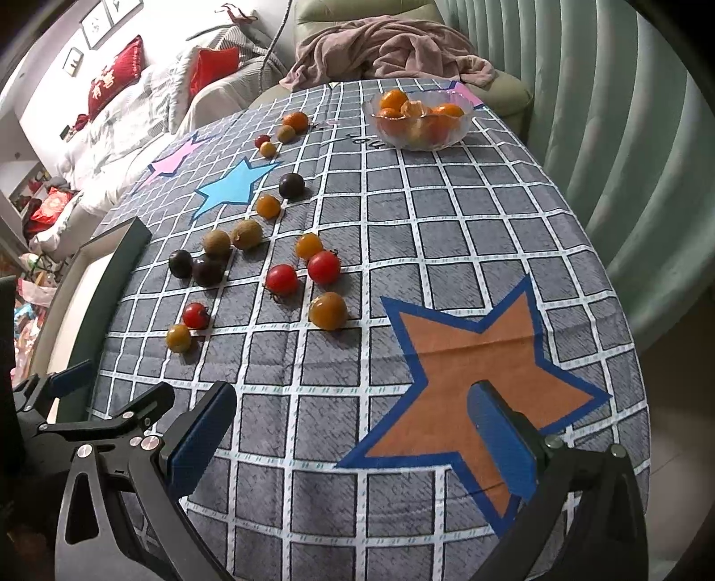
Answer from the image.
With a gradient filter shading the upper part of the frame, which of the orange fruit near column 393, row 99 or the red fruit near column 324, row 267 receives heavier shading? -> the orange fruit
If you numbered the red tomato near column 197, row 317 and the red fruit near column 324, row 267 from left to right, which would get number 1: the red fruit near column 324, row 267 or the red tomato near column 197, row 317? -> the red tomato
Which side of the photo, top or bottom, should a crop start from so that the red tomato near column 197, row 317 disappears before the orange fruit near column 393, row 99? -> bottom
Which side of the orange fruit near column 393, row 99 is the red tomato near column 197, row 317 not on, right or left? -> right
